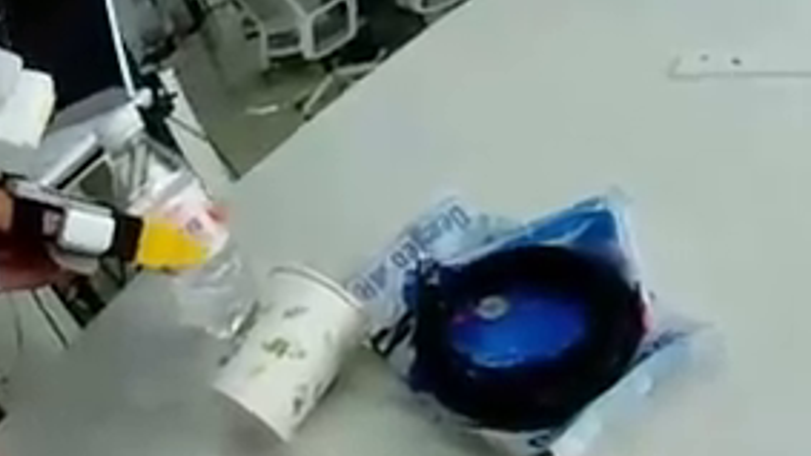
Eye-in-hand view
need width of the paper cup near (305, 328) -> Approximately 2.0 in.
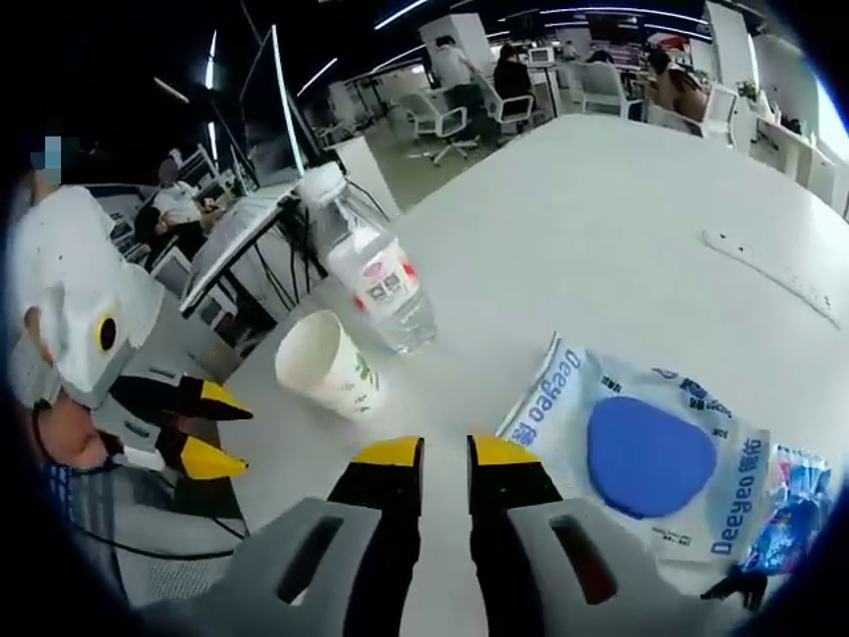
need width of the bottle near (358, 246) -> Approximately 1.9 in.
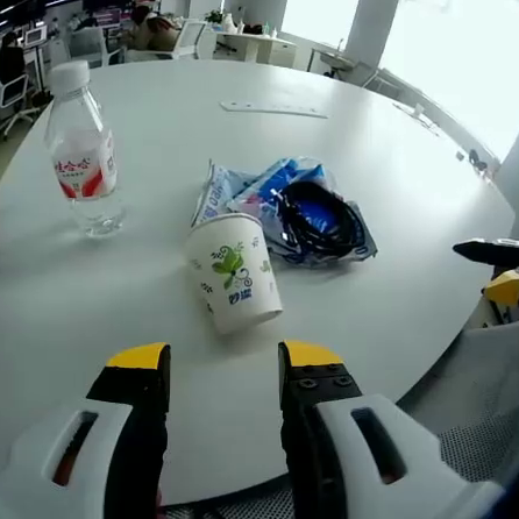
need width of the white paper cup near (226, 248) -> Approximately 2.3 in.
